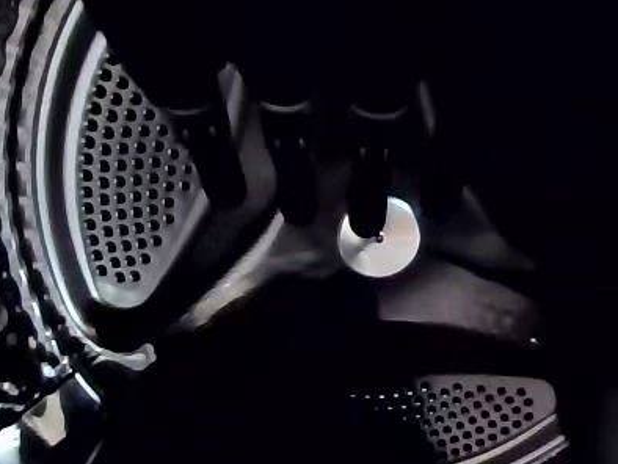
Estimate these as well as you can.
Query: Which of the point at (199,173) and the point at (468,441) is at the greater distance from the camera?
Result: the point at (468,441)
Query: At what distance from the camera does the point at (284,108) appear? (Unit: centimetres)
Result: approximately 9.0 centimeters
Query: how far between the point at (468,441) and the point at (284,108)
(Unit: centimetres)
Result: approximately 43.4 centimeters
Query: I'd like the distance from the camera to the point at (96,173). (Unit: centimetres)
Result: approximately 40.9 centimeters
Query: Taking 80 centimeters as the threshold, is the point at (491,433) beyond it from the camera?
Result: no
